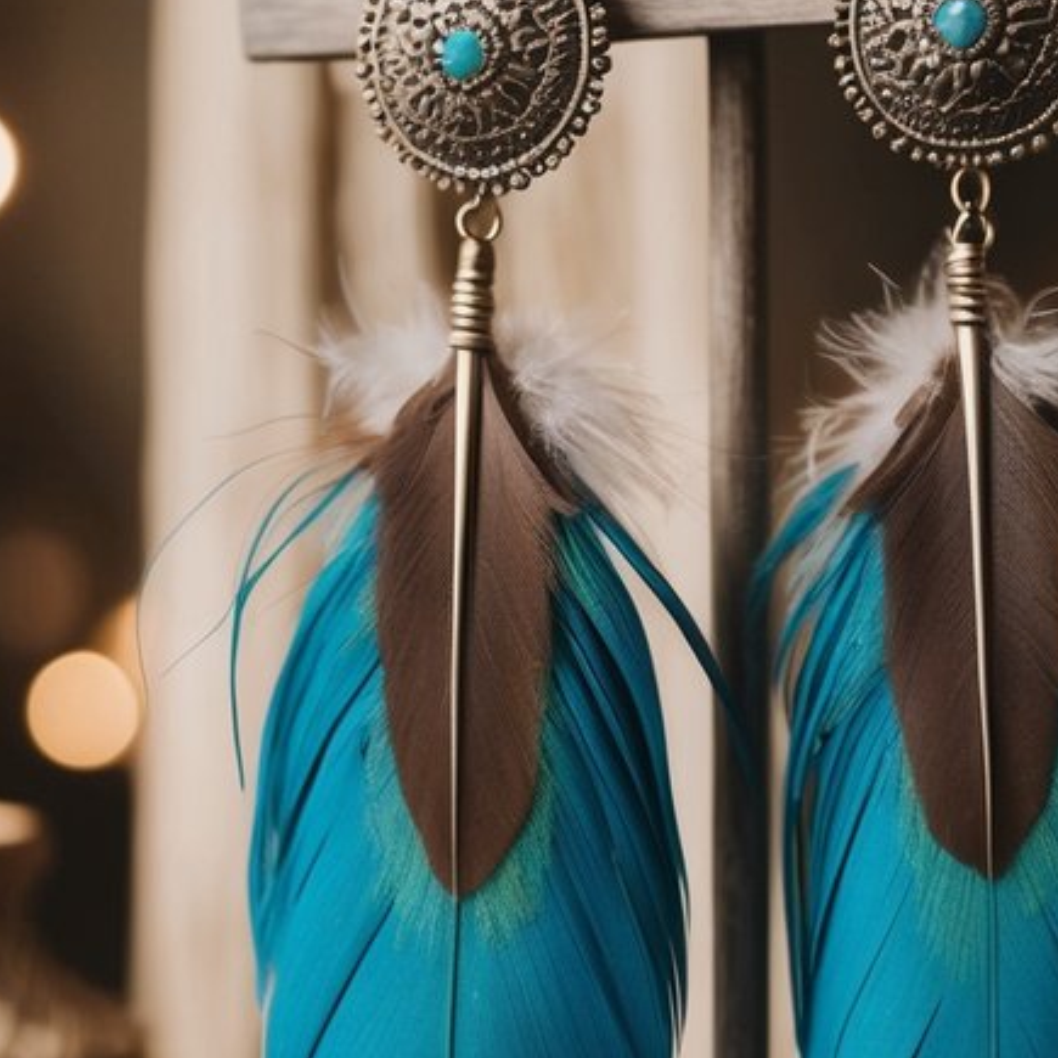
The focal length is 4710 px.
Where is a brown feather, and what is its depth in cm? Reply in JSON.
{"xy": [490, 621], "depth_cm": 37.5}
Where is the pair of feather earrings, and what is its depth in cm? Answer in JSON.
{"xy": [905, 840], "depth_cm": 37.0}
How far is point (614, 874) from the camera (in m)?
0.375
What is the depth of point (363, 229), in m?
0.504
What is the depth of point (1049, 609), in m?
0.368
